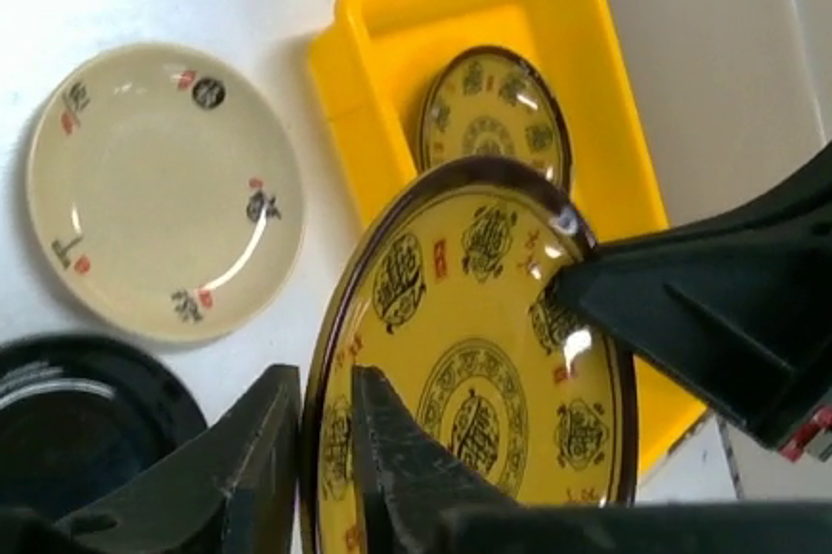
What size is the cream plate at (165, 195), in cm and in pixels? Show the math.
True size ≈ 15.1 cm
Opposite edges: (165, 44), (165, 339)
Size in the image = 339 − 44 = 295 px
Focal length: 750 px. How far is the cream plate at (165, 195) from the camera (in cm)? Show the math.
Distance = focal length × true size ÷ size in the image = 750 × 15.1 ÷ 295 = 38.4 cm
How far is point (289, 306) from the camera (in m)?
0.434
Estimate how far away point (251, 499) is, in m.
0.082
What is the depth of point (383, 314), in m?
0.165
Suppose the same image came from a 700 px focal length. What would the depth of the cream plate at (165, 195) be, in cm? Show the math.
Distance = focal length × true size ÷ size in the image = 700 × 15.1 ÷ 295 = 35.8 cm
